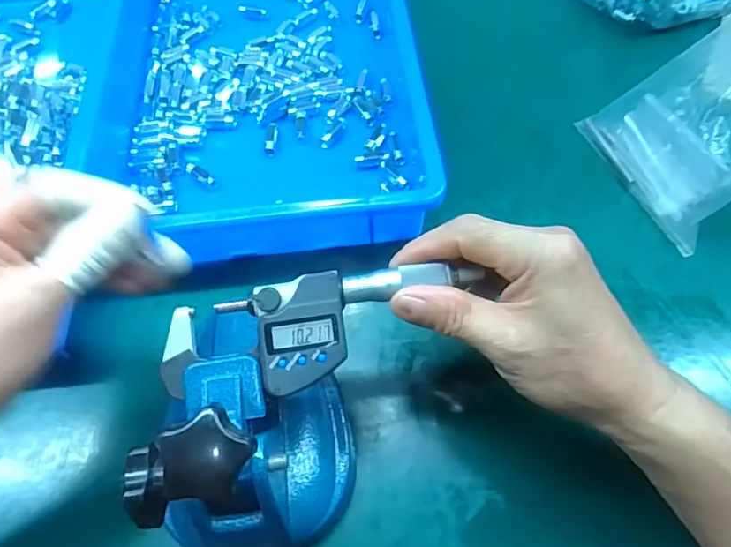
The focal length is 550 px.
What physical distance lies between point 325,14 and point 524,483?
0.439 meters

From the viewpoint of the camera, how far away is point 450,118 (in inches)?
18.32

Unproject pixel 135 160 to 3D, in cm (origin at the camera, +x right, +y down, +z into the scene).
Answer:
(-18.0, -8.9, 43.2)

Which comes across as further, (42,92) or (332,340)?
(42,92)

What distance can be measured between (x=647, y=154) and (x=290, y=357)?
11.94 inches

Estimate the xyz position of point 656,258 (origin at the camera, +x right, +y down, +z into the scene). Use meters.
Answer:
(0.207, -0.011, 0.382)

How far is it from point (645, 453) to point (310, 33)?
43.5 centimetres

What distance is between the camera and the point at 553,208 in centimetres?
40.2

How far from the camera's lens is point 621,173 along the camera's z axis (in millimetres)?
411

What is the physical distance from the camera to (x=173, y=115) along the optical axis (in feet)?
1.494

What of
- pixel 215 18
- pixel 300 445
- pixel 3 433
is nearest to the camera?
pixel 300 445

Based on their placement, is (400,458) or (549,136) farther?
(549,136)

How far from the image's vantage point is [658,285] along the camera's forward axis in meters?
0.371

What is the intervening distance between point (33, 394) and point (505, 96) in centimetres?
43.0

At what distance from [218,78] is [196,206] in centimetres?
13.3

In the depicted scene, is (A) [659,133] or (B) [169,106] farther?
(B) [169,106]

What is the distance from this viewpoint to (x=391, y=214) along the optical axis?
1.185ft

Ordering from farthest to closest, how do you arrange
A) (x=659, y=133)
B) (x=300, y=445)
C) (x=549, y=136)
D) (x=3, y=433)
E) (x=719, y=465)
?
1. (x=549, y=136)
2. (x=659, y=133)
3. (x=3, y=433)
4. (x=300, y=445)
5. (x=719, y=465)

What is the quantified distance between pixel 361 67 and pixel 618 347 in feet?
1.102

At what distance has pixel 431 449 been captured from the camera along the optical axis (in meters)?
0.329

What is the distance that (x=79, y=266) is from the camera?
9.78 inches

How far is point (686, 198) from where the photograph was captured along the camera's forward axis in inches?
15.24

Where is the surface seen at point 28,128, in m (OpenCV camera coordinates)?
(-0.255, -0.111, 0.420)
